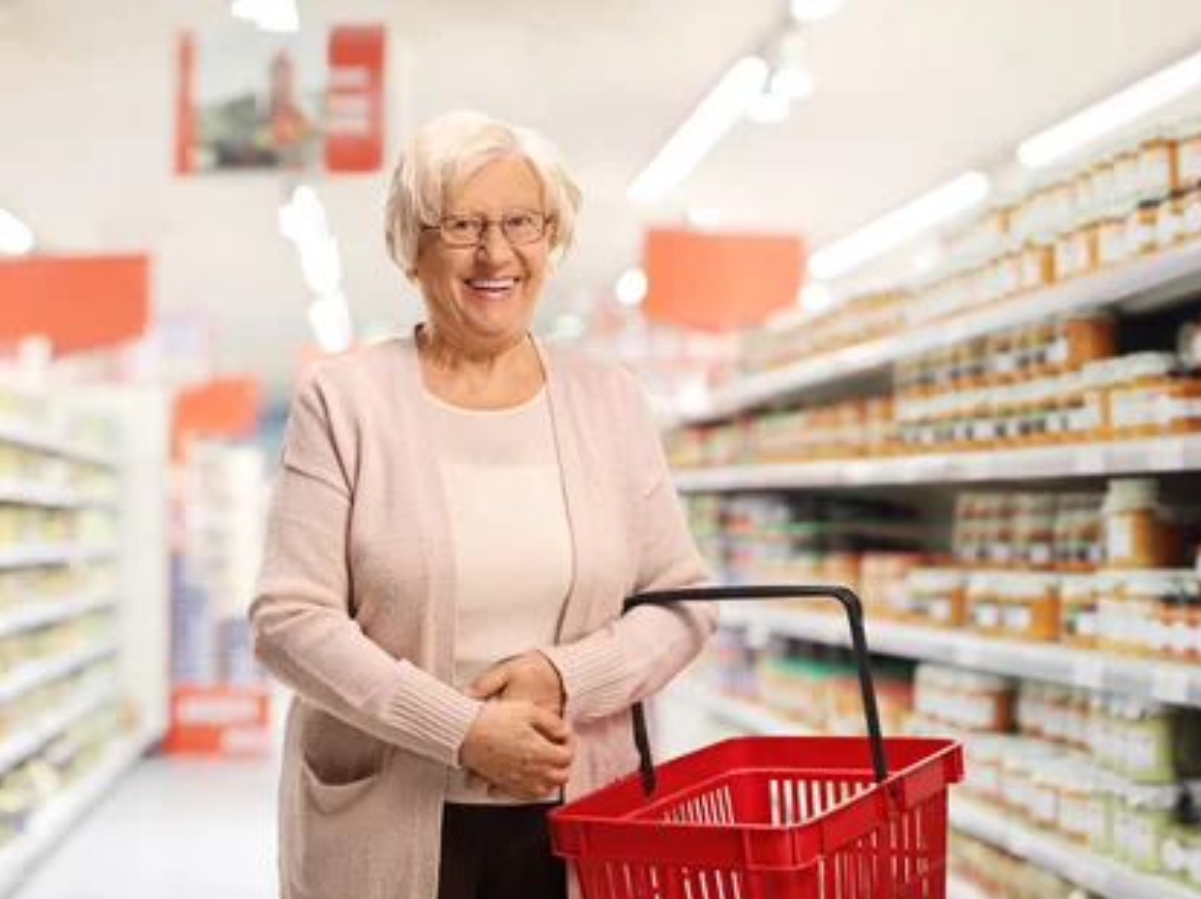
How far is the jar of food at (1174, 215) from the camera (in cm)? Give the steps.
Edge pixels: (1174, 191), (1171, 245)
Real size ≈ 10.5 cm
Size in pixels = √((1174 − 1171)² + (245 − 191)²) = 54 px
Focal length ≈ 1570 px
Depth = focal length × real size ÷ size in pixels = 1570 × 10.5 ÷ 54 = 305.3 cm
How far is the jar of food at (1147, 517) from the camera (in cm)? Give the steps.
Edge pixels: (1142, 477), (1142, 568)
Real size ≈ 19.4 cm
Size in pixels = 568 − 477 = 91 px
Depth = focal length × real size ÷ size in pixels = 1570 × 19.4 ÷ 91 = 334.7 cm
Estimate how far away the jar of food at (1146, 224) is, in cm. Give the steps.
Edge pixels: (1143, 201), (1144, 254)
Real size ≈ 10.7 cm
Size in pixels = √((1144 − 1143)² + (254 − 201)²) = 53 px
Depth = focal length × real size ÷ size in pixels = 1570 × 10.7 ÷ 53 = 317.0 cm
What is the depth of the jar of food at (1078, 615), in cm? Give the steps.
Edge pixels: (1078, 573), (1078, 646)
Real size ≈ 16.1 cm
Size in pixels = 646 − 573 = 73 px
Depth = focal length × real size ÷ size in pixels = 1570 × 16.1 ÷ 73 = 346.3 cm
